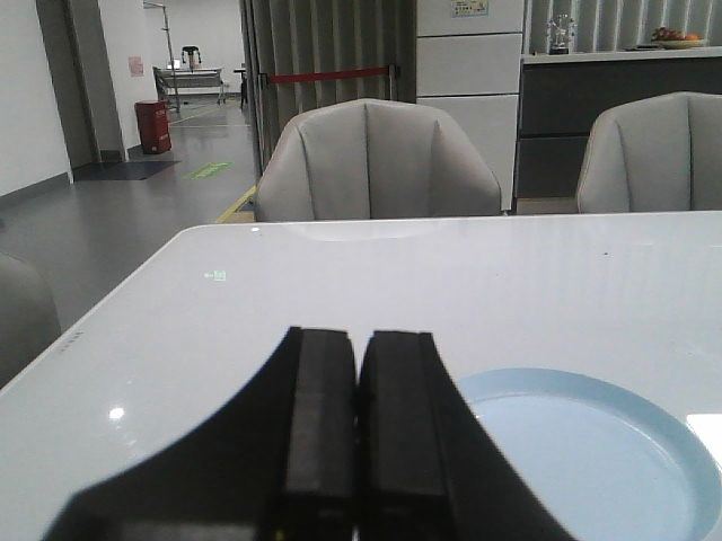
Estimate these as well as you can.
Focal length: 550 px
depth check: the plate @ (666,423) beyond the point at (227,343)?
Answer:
No.
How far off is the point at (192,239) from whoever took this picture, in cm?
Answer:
88.4 cm.
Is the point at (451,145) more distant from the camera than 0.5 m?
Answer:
Yes.
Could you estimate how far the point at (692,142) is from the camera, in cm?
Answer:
104.8 cm.
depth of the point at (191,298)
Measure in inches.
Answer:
26.1 in.
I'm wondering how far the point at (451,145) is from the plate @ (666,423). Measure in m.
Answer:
0.809 m.
